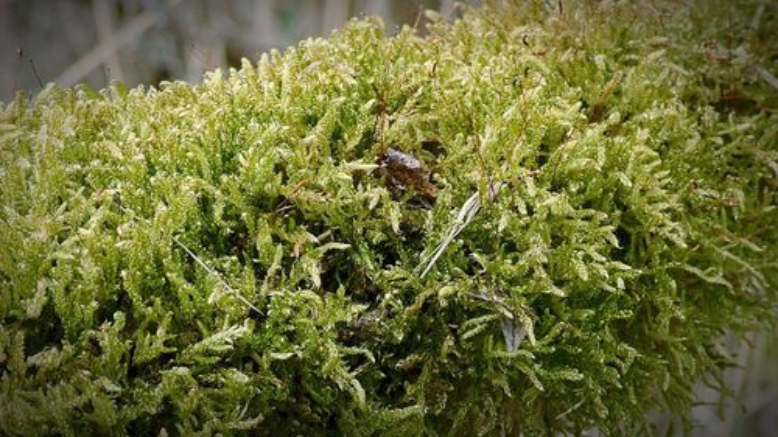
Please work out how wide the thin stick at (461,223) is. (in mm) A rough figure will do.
Roughly 5 mm
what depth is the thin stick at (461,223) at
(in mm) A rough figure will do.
Roughly 428 mm
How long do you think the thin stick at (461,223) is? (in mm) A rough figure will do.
Roughly 45 mm
